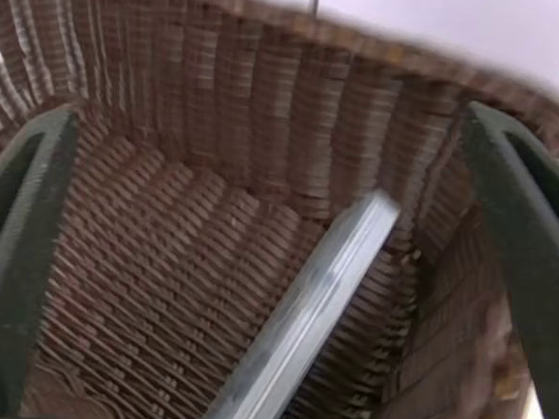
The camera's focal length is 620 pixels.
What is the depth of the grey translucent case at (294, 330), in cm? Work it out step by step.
Real size ~ 2.4 cm
Edges: (271, 315), (321, 348)
Size in the image = sqrt((321 - 271)**2 + (348 - 315)**2) = 60 px
Distance = focal length * real size / size in the image = 620 * 2.4 / 60 = 24.8 cm
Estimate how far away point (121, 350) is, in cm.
26.9
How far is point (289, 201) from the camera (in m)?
0.316
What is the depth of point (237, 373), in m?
0.234
